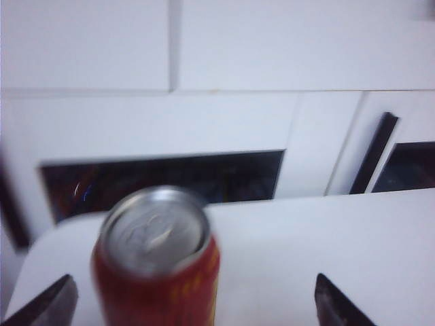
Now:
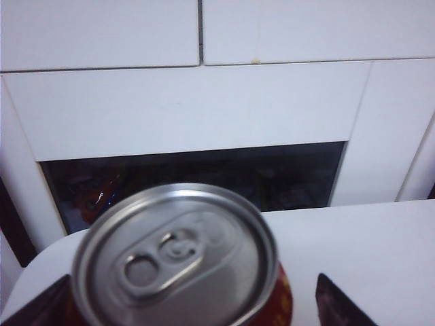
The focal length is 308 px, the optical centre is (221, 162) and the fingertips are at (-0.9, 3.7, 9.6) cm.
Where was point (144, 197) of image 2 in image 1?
[135, 197]
